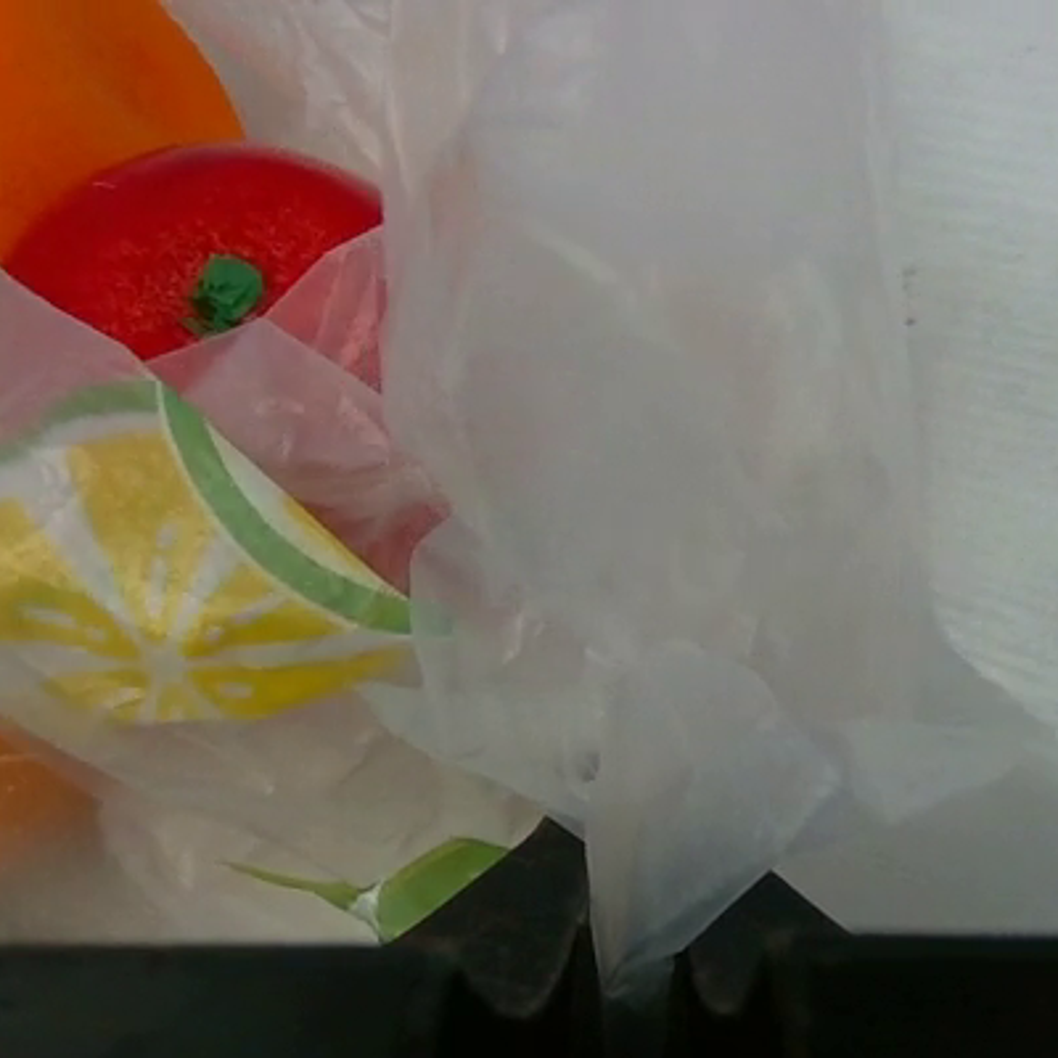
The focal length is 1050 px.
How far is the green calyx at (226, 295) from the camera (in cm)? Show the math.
Real size ≈ 1.4 cm
Edges: (206, 336), (244, 260)
Apparent size = √((244 − 206)² + (336 − 260)²) = 85 px
Distance from the camera = focal length × real size ÷ apparent size = 1050 × 1.4 ÷ 85 = 17.3 cm
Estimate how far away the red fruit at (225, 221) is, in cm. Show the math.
Real size ≈ 5.4 cm
Edges: (57, 305), (334, 167)
Apparent size = √((334 − 57)² + (305 − 167)²) = 309 px
Distance from the camera = focal length × real size ÷ apparent size = 1050 × 5.4 ÷ 309 = 18.3 cm
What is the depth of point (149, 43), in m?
0.19
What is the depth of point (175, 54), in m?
0.20
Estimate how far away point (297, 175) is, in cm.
18.3
